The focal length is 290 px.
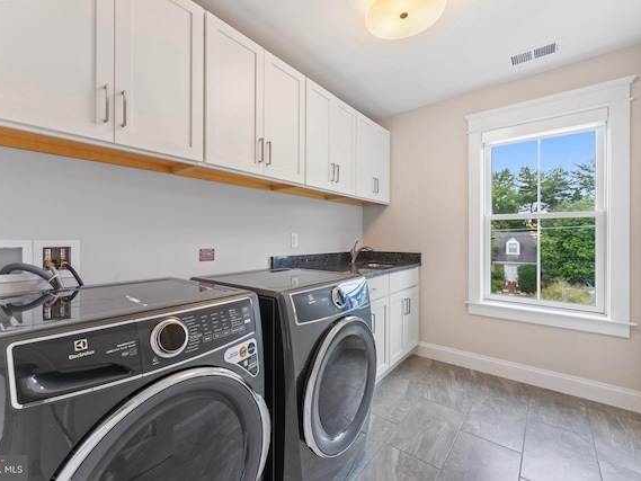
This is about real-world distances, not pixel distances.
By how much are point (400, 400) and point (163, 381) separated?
6.22 feet

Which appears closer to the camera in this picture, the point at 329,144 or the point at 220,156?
the point at 220,156

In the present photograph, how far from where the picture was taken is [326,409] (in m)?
1.27

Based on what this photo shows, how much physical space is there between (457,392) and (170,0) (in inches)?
117

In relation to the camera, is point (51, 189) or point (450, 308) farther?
point (450, 308)

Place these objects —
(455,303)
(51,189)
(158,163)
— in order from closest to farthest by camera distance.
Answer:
(51,189) < (158,163) < (455,303)

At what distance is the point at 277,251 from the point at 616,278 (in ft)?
7.92

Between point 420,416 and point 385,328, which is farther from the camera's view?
point 385,328

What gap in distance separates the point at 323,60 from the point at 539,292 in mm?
2538

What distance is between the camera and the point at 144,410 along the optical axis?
689 mm

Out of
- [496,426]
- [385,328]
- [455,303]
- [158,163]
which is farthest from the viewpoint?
[455,303]

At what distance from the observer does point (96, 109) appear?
1070 millimetres

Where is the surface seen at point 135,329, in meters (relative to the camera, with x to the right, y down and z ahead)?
(-0.47, 0.23, 0.72)

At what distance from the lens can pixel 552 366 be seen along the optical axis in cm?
237

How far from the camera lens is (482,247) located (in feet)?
8.82

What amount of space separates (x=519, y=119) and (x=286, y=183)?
6.69 ft

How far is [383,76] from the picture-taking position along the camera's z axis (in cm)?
233

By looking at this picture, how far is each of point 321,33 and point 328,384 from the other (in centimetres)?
201

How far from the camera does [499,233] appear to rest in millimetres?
2676

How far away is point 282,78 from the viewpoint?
1.82 m

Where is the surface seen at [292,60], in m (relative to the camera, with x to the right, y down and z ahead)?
(-0.21, -1.30, 2.10)

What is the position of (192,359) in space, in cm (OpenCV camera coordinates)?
(-36, 33, 80)

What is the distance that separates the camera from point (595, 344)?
7.28ft
